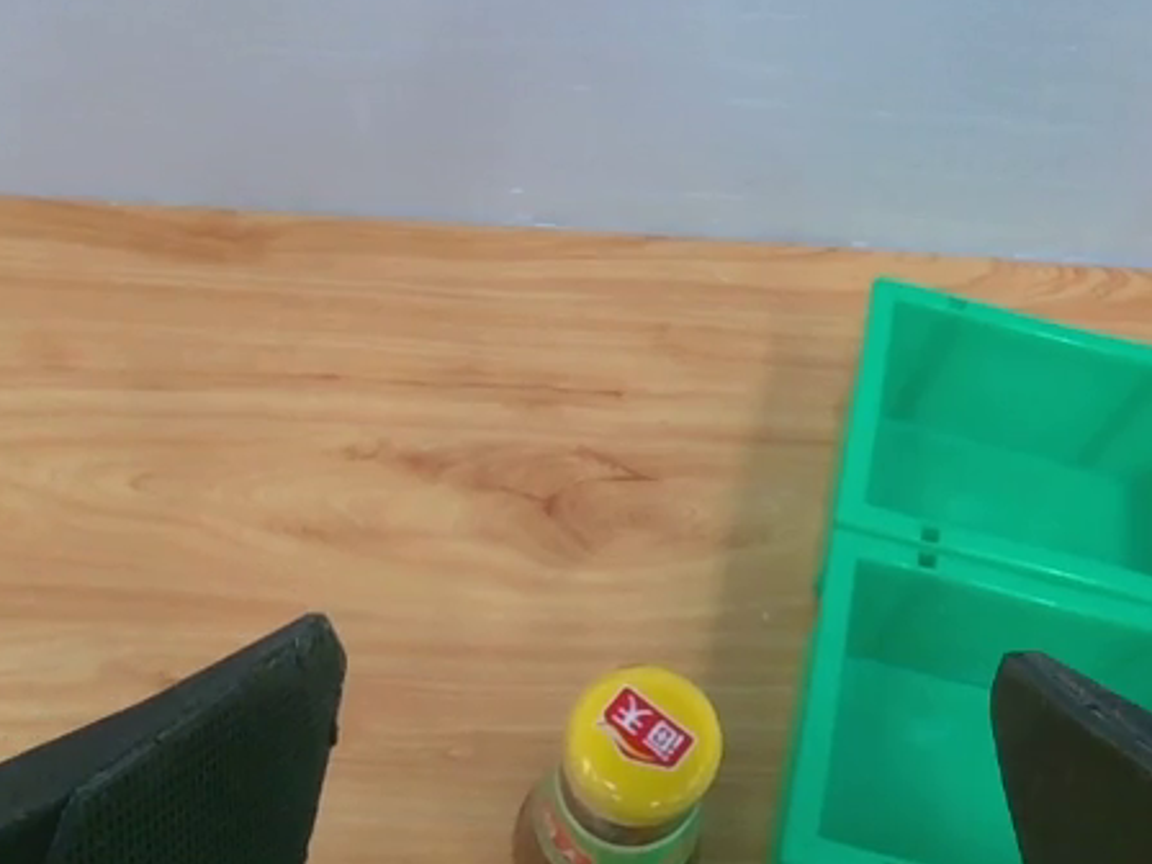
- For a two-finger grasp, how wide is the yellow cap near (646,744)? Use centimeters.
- Approximately 3.2cm.
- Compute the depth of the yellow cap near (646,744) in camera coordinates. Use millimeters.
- Approximately 231mm.
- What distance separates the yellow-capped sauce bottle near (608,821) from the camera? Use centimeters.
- Approximately 23.5cm.
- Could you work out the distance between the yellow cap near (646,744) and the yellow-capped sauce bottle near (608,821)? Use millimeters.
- Approximately 20mm.
